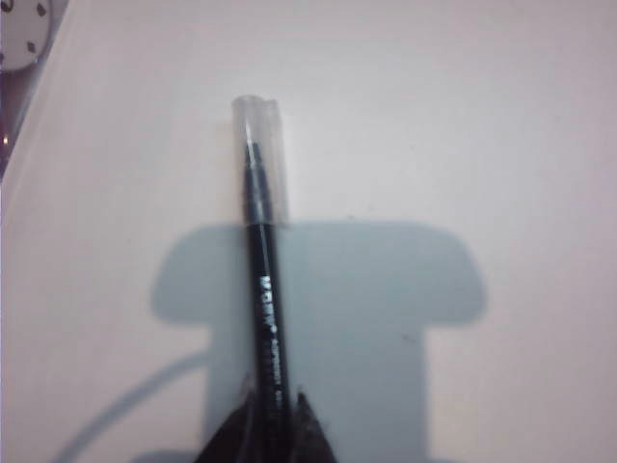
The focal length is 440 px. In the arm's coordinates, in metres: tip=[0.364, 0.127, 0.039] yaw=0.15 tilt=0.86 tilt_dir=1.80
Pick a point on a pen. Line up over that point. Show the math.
Pen: at (263, 290)
Going straight down, the gripper lands at: (279, 398)
Error right in the image ≈ -0.005 m
Error up in the image ≈ 0.025 m
Image right, in the arm's axes = (cos(yaw), sin(yaw)) = (cos(0.15), sin(0.15)) = (0.989, 0.149)
Image up, in the arm's axes = (-sin(yaw), cos(yaw)) = (-0.149, 0.989)
Move = error right * image right + error up * image up = -0.005 * (0.989, 0.149) + 0.025 * (-0.149, 0.989) = (-0.009, 0.024) m
Goal = tip + move = (0.364, 0.127) + (-0.009, 0.024) = (0.355, 0.151) m
Distance to move = sqrt((-0.009)^2 + 0.024^2) = 0.026 m
Lined up already (within 0.02 m)? 0.026 >= 0.02, so no
